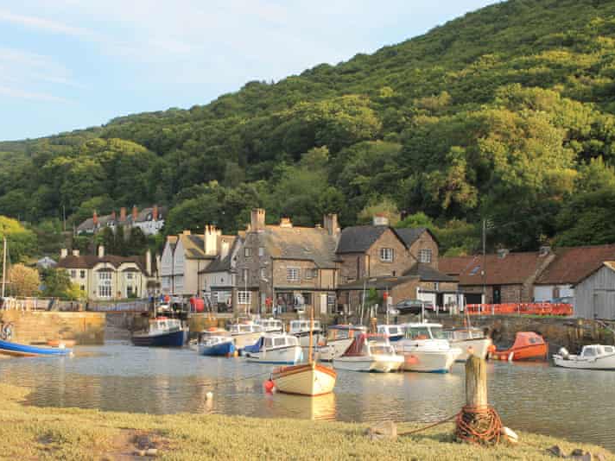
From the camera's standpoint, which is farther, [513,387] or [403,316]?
[403,316]

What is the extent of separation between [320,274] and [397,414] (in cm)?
4751

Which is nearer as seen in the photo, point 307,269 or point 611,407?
point 611,407

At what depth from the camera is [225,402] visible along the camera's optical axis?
30.3 meters

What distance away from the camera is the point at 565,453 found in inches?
687

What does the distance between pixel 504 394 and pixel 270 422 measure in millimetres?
14687

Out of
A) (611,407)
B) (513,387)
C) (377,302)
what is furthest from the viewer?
(377,302)

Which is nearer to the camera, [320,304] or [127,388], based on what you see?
[127,388]

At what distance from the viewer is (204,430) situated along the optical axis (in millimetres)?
18957

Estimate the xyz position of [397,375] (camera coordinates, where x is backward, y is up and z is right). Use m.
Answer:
(-42.71, -7.43, 4.61)

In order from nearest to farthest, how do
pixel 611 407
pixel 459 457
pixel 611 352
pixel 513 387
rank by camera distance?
pixel 459 457, pixel 611 407, pixel 513 387, pixel 611 352

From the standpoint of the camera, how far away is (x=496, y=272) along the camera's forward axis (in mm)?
71290

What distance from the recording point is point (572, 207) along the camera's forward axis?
3109 inches

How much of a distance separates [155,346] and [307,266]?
15.5 metres

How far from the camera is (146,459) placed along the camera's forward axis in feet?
52.0

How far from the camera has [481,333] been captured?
166 feet

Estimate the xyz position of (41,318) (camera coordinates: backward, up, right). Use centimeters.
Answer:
(-7188, -770, -2318)

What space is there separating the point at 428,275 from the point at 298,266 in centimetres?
1170

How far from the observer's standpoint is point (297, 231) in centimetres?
7725

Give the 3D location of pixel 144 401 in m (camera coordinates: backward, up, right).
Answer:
(-30.42, -6.26, -5.97)

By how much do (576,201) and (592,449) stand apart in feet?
206

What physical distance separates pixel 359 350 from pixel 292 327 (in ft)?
52.9

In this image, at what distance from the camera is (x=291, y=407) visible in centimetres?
2950
